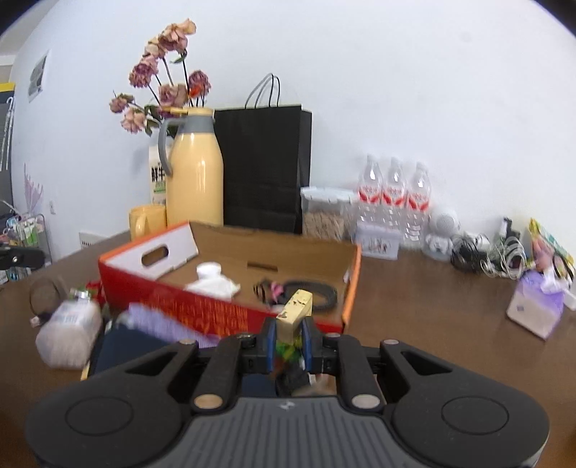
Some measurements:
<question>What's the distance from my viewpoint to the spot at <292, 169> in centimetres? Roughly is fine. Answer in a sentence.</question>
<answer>In camera coordinates, the spot at <292, 169> has a depth of 59 centimetres.</answer>
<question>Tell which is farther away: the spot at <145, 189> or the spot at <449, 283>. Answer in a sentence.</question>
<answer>Seen from the camera, of the spot at <145, 189> and the spot at <449, 283> the further one is the spot at <145, 189>.</answer>
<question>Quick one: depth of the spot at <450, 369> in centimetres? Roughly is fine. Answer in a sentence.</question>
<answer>The camera is separated from the spot at <450, 369> by 6 centimetres.</answer>
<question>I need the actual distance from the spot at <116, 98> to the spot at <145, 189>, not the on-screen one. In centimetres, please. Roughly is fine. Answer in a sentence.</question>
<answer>Measured point to point, the spot at <116, 98> and the spot at <145, 189> are 38 centimetres apart.</answer>
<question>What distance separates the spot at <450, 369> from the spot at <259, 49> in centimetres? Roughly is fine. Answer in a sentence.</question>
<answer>A string stretched from the spot at <450, 369> to the spot at <259, 49> would measure 85 centimetres.</answer>
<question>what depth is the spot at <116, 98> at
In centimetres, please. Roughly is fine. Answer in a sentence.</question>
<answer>Measured from the camera, the spot at <116, 98> is 57 centimetres away.</answer>
